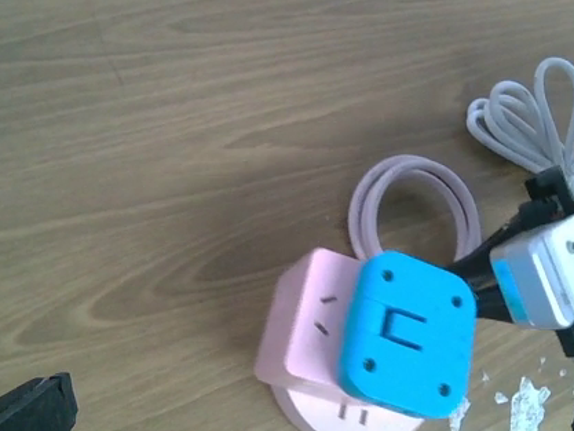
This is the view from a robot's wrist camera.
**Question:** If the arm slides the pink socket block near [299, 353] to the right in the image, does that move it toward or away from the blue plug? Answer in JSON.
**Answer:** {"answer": "toward"}

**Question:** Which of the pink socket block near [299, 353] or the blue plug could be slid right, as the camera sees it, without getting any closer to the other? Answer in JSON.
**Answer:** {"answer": "the blue plug"}

